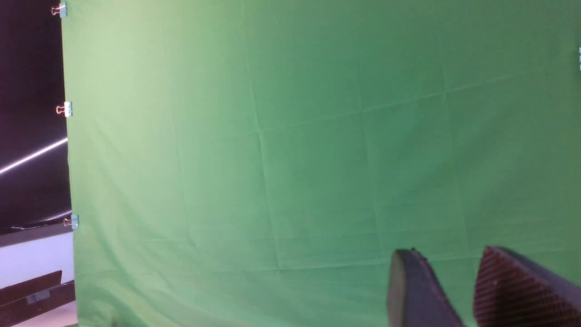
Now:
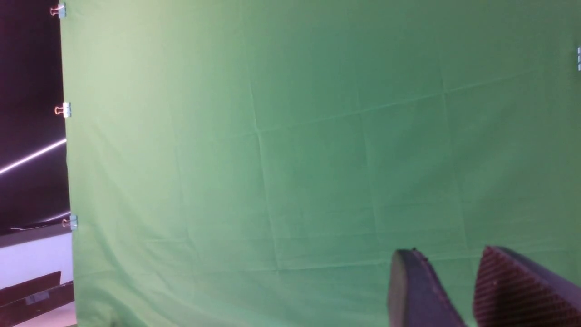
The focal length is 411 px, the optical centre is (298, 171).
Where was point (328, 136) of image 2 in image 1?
[330, 136]
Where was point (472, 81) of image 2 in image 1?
[474, 81]
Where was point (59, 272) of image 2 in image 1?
[60, 271]
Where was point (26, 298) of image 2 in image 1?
[27, 297]
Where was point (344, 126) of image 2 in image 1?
[346, 126]
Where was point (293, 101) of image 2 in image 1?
[295, 101]
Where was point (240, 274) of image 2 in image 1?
[241, 274]
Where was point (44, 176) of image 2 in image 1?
[45, 175]
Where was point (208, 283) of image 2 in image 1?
[209, 283]
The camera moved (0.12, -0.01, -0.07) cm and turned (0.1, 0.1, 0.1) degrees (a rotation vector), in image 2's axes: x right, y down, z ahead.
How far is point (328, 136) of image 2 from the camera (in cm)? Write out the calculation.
Match in image 1: (330, 136)
Lens distortion: small
With the camera's turn undone = (330, 136) rotated by (-0.1, -0.1, -0.1) degrees = (329, 137)
Parallax in x = 329 - 328 = 1 px, too small to triangulate
Depth ≈ 71.4 cm
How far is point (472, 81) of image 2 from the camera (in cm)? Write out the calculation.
Match in image 1: (474, 81)
Lens distortion: small
With the camera's turn undone = (474, 81) rotated by (-0.1, -0.1, -0.1) degrees = (473, 82)
Parallax in x = 473 - 472 = 1 px, too small to triangulate
Depth ≈ 63.0 cm
